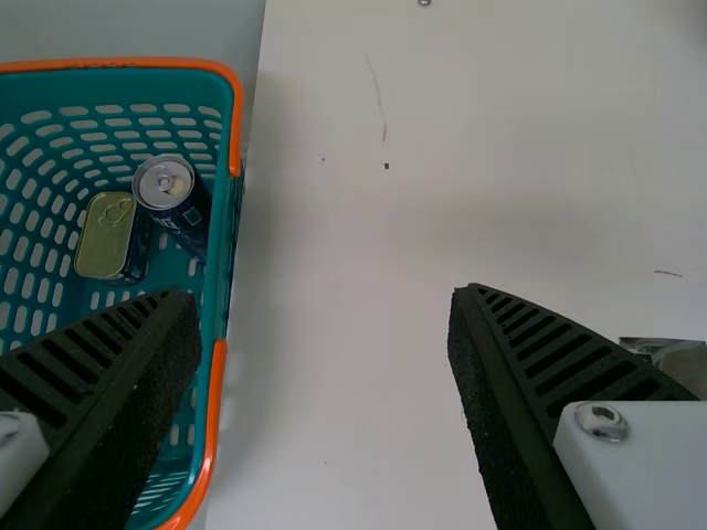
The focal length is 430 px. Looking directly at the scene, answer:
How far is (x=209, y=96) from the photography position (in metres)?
0.390

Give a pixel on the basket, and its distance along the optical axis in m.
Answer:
(221,254), 0.302 m

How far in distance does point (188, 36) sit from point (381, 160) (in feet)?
1.046

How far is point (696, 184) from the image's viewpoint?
1.274 ft

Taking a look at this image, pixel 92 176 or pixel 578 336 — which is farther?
pixel 92 176

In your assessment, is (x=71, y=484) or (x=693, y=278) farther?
(x=693, y=278)

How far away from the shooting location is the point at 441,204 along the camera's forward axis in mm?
380

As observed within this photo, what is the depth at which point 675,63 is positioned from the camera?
0.433 metres

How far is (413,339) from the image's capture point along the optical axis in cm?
34.1

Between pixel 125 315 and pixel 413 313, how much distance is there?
0.270m

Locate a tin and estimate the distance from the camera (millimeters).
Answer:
[107,237], 466 millimeters

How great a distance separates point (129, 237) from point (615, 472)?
0.492 meters

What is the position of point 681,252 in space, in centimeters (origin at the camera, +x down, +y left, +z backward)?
(-0.5, -28.2, -36.7)

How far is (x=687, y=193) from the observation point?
0.385 metres

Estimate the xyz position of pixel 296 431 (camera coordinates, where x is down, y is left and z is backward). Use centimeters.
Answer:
(12.8, 4.2, -31.9)

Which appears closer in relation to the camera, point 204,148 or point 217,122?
point 217,122

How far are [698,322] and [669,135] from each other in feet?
0.593

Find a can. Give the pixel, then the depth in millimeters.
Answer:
[166, 186], 370 millimeters

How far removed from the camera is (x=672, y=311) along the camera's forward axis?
35.0 cm

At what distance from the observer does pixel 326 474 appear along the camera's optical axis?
1.015 ft
